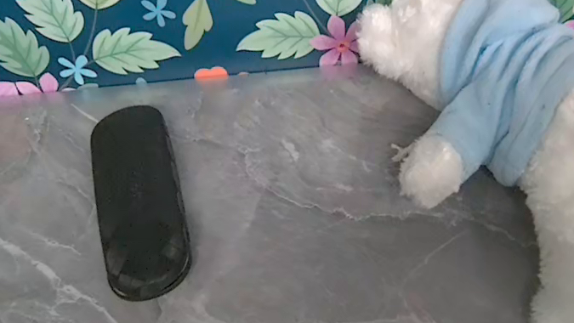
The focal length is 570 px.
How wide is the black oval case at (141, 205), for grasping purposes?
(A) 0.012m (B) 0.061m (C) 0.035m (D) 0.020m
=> B
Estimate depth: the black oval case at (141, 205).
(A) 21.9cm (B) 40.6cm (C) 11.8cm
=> B
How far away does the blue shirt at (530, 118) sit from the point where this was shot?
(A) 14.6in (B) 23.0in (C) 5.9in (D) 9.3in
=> A
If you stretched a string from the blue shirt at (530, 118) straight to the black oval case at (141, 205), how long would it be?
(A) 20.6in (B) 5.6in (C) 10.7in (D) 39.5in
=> C
